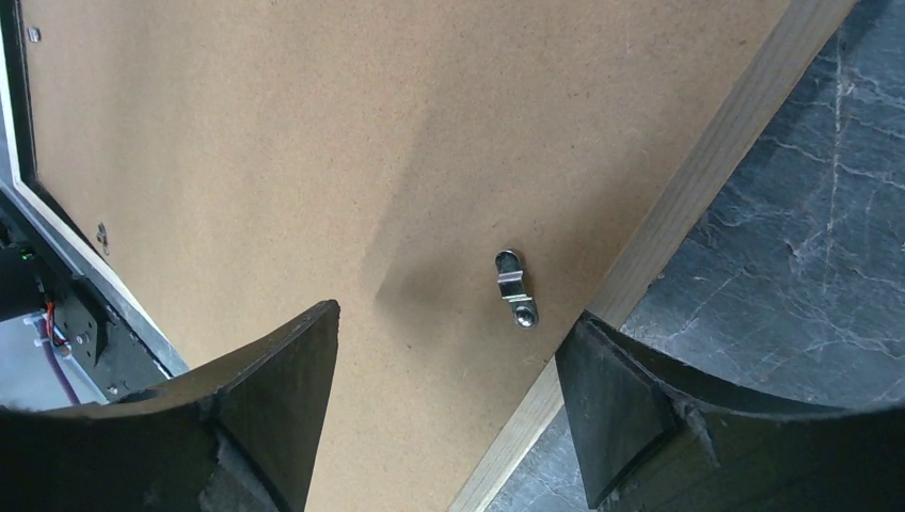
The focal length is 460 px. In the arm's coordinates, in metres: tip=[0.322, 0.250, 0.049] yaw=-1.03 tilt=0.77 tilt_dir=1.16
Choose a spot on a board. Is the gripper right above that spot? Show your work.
Board: pixel (310, 149)
Spot straight below the gripper: (460, 299)
Gap right in the image ≈ -0.069 m
Gap up in the image ≈ 0.048 m
Image right, in the arm's axes = (cos(yaw), sin(yaw)) = (cos(-1.03), sin(-1.03)) = (0.515, -0.857)
Image up, in the arm's axes = (-sin(yaw), cos(yaw)) = (0.857, 0.515)
Move = gap right × image right + gap up × image up = -0.069 × (0.515, -0.857) + 0.048 × (0.857, 0.515) = (0.006, 0.084) m
New position = tip + move = (0.322, 0.250) + (0.006, 0.084) = (0.328, 0.334) m
Length of the move = √(0.006² + 0.084²) = 0.084 m
Lined up (within 0.02 m)? 0.084 ≥ 0.02, so no
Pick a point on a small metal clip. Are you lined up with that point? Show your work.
Small metal clip: pixel (510, 280)
Spot straight below the gripper: (460, 299)
Gap right in the image ≈ 0.020 m
Gap up in the image ≈ 0.011 m
Image right, in the arm's axes = (cos(yaw), sin(yaw)) = (cos(-1.03), sin(-1.03)) = (0.515, -0.857)
Image up, in the arm's axes = (-sin(yaw), cos(yaw)) = (0.857, 0.515)
Move = gap right × image right + gap up × image up = 0.020 × (0.515, -0.857) + 0.011 × (0.857, 0.515) = (0.020, -0.011) m
New position = tip + move = (0.322, 0.250) + (0.020, -0.011) = (0.342, 0.239) m
Length of the move = √(0.020² + (-0.011)²) = 0.023 m
Lined up (within 0.02 m)? 0.023 ≥ 0.02, so no
